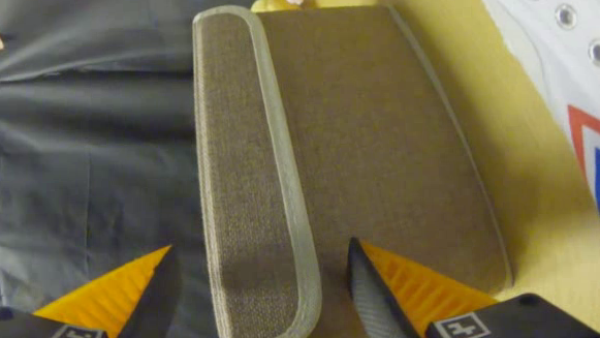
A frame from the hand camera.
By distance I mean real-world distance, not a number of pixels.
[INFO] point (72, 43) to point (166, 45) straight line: 34.2cm.
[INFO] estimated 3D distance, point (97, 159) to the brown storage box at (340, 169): 96.7cm.
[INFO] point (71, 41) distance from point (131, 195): 62.8cm.
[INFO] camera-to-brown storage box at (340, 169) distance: 18.9cm.
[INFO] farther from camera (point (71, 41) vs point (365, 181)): Point (71, 41).
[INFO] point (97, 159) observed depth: 91.4cm.
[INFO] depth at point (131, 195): 89.8cm.
